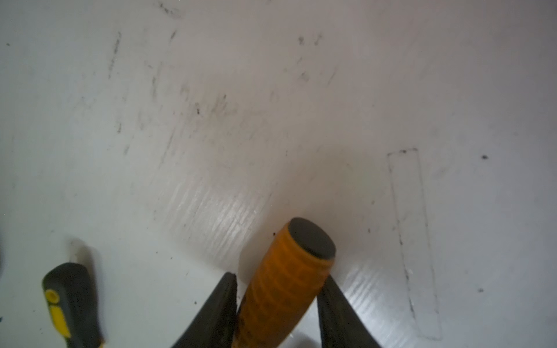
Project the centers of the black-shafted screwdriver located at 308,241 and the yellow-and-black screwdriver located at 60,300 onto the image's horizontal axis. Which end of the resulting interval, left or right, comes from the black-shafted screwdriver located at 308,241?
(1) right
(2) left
(1) right
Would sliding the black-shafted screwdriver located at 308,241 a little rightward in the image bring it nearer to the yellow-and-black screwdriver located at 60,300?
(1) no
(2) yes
(1) no
